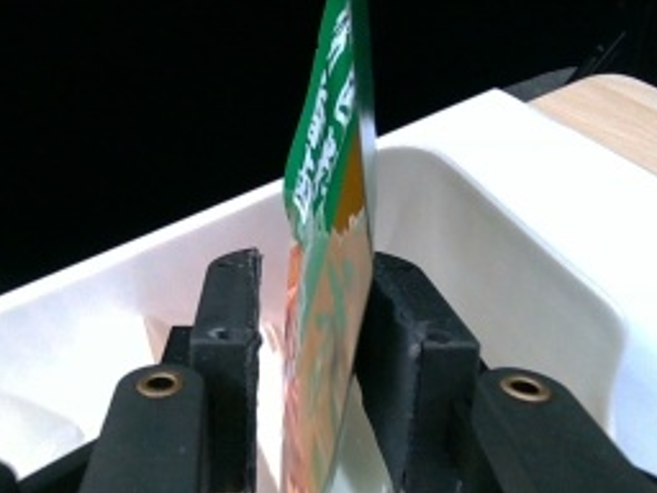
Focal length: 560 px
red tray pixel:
can't see any red tray
